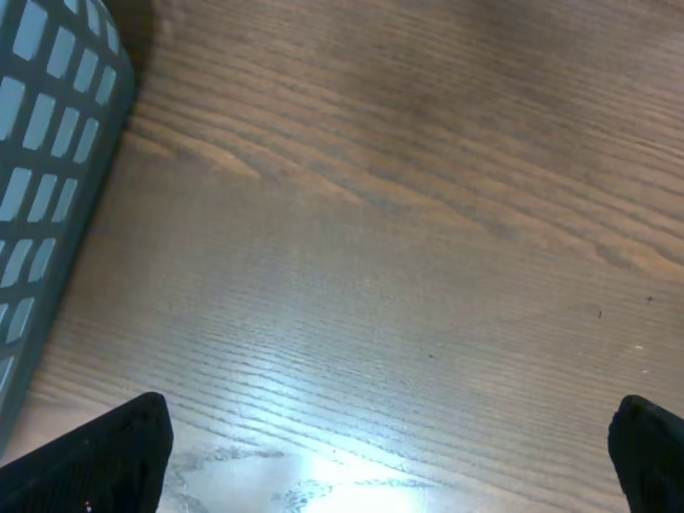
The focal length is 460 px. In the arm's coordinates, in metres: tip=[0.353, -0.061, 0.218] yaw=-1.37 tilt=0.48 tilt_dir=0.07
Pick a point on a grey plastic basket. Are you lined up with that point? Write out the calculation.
Grey plastic basket: pixel (32, 84)
Going straight down, the gripper lands at: (363, 310)
Error right in the picture ≈ -0.151 m
Error up in the picture ≈ 0.110 m
Picture right, in the arm's axes = (cos(yaw), sin(yaw)) = (cos(-1.37), sin(-1.37)) = (0.199, -0.980)
Picture up, in the arm's axes = (-sin(yaw), cos(yaw)) = (0.980, 0.199)
Move = error right × picture right + error up × picture up = -0.151 × (0.199, -0.980) + 0.110 × (0.980, 0.199) = (0.078, 0.170) m
Target = tip + move = (0.353, -0.061) + (0.078, 0.170) = (0.431, 0.109) m
Distance to move = √(0.078² + 0.170²) = 0.187 m
Lined up (within 0.02 m)? 0.187 ≥ 0.02, so no
